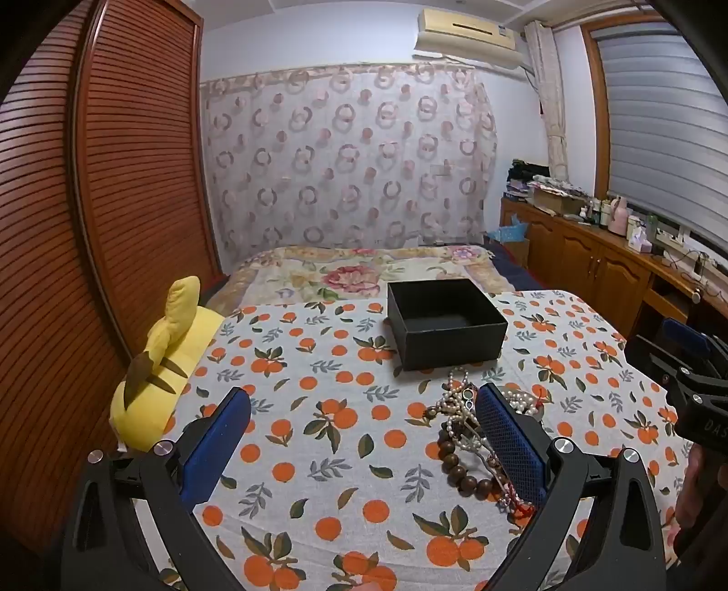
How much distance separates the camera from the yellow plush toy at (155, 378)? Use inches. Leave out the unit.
16.0
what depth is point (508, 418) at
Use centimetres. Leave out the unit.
8.0
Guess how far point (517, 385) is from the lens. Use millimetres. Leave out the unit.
285
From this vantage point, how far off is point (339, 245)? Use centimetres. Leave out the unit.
220.7
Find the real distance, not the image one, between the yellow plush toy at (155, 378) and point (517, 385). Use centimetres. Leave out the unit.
58.3
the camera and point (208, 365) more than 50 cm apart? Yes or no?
No.
